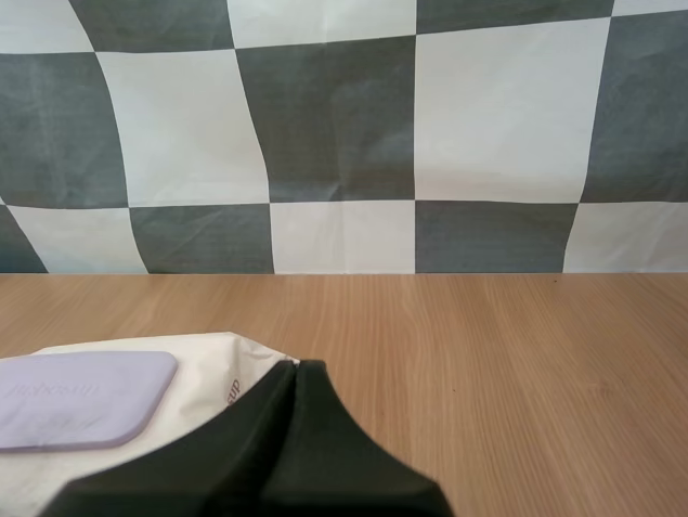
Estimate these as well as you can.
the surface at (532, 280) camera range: 43.7 centimetres
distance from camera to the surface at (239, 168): 43.4 centimetres
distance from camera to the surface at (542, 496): 23.5 centimetres
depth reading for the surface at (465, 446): 26.6 centimetres
